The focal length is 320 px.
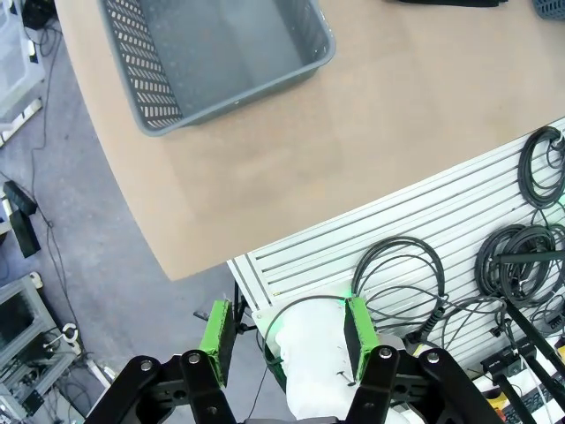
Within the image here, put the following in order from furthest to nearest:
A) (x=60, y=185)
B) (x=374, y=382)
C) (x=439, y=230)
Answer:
(x=60, y=185) > (x=439, y=230) > (x=374, y=382)

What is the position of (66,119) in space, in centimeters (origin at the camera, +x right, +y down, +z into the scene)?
(-107.8, -47.3, 130.8)

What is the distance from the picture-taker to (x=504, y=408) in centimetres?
65.8

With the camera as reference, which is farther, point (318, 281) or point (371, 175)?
point (318, 281)

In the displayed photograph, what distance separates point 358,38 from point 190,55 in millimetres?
238

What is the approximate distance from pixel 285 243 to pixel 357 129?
0.28 m

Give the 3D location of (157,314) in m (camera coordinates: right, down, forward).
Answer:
(-0.651, 0.537, 1.550)

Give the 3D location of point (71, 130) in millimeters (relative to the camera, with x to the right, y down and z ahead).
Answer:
(-1049, -416, 1321)

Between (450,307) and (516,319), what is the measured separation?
164 mm

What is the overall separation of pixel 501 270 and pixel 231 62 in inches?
26.03

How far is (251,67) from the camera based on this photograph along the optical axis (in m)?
0.40

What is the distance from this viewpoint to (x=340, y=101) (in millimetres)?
413

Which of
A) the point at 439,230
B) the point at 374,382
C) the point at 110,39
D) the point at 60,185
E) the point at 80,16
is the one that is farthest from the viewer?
the point at 60,185

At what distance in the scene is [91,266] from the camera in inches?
59.27

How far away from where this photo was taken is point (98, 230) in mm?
1449

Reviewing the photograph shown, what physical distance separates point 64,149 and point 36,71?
46.5 centimetres

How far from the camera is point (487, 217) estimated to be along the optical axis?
583 millimetres

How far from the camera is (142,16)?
1.258ft

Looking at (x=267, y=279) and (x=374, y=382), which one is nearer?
(x=374, y=382)

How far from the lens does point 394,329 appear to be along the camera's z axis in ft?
2.12

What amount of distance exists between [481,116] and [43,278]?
218.0 centimetres

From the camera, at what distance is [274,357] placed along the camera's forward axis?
0.66m

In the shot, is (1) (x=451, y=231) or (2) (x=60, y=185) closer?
(1) (x=451, y=231)
